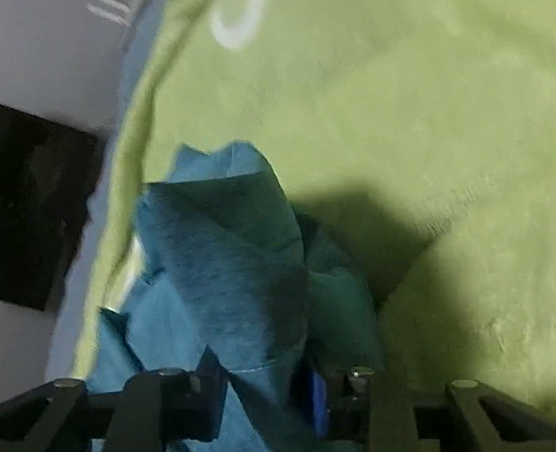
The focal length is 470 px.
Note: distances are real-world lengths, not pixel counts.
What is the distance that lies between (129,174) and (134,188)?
0.062 feet

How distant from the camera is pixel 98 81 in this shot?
1.68 m

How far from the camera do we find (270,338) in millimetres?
112

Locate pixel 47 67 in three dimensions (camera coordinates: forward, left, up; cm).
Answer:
(159.2, 88.6, 62.5)

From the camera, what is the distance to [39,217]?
165.4 centimetres

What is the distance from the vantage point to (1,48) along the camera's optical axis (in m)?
1.51

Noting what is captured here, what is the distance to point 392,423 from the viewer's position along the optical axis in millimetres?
75

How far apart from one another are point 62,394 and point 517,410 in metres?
0.09

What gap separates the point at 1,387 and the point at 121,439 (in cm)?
247.2

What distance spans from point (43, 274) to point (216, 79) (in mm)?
1625

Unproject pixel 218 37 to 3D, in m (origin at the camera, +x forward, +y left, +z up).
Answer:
(0.421, 0.055, 0.180)

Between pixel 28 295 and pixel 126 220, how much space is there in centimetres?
149.8

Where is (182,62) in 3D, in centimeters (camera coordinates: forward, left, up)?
(50.9, 10.8, 18.9)

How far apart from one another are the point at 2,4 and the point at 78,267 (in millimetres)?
1307

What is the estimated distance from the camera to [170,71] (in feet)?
1.73

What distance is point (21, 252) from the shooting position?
166.7 centimetres

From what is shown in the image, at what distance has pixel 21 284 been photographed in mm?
1706

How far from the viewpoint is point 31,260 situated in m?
1.70
